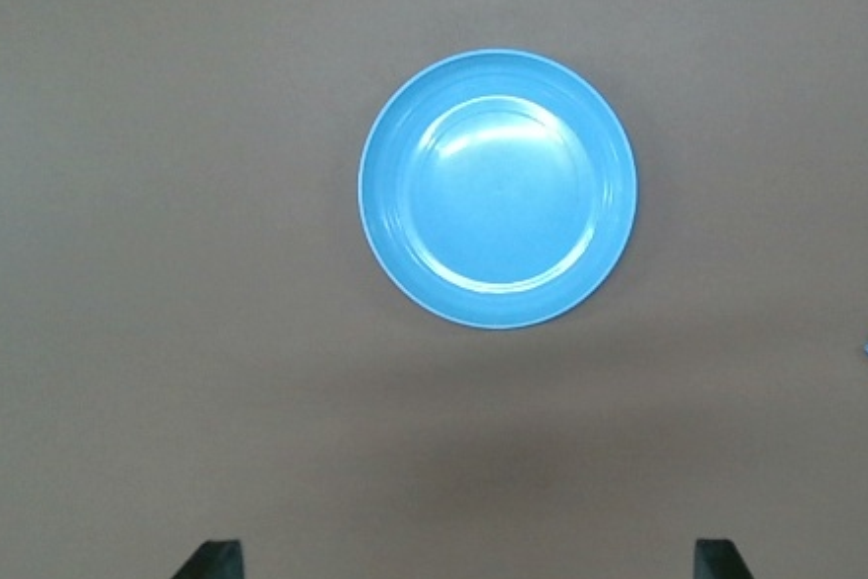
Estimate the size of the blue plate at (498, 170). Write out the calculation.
True span ≈ 19.7 cm
Edges: (399, 90), (595, 286)
Span in the image = √((595 − 399)² + (286 − 90)²) = 277 px
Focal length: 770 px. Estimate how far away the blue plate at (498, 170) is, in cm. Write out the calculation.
Depth = focal length × true span ÷ span in the image = 770 × 19.7 ÷ 277 = 54.8 cm
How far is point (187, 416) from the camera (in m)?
0.59
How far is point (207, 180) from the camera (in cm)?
56.7
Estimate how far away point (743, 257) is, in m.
0.57
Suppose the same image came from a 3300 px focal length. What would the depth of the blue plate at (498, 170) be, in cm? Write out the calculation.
Depth = focal length × true span ÷ span in the image = 3300 × 19.7 ÷ 277 = 234.7 cm
